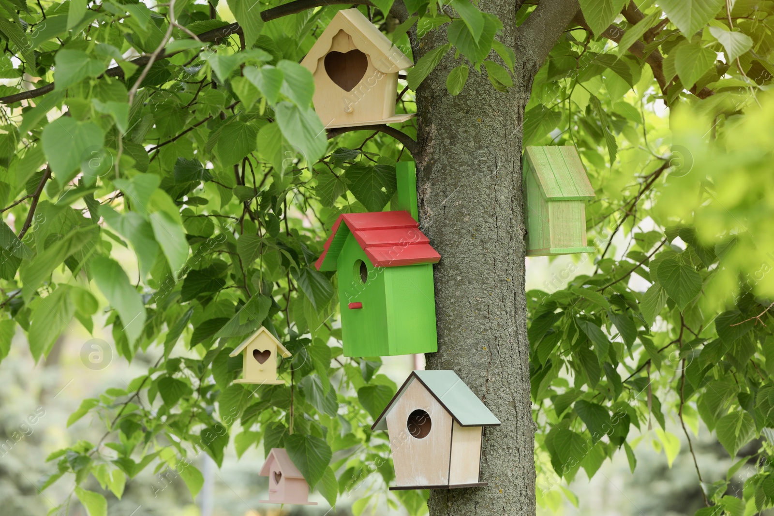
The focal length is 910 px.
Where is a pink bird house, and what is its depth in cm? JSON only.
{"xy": [285, 479], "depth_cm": 161.1}
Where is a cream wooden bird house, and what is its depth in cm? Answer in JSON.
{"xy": [435, 433], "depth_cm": 132.5}
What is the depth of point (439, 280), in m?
1.360
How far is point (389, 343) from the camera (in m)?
1.332
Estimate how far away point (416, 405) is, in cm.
135.6
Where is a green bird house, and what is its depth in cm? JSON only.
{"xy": [384, 278], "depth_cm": 134.0}
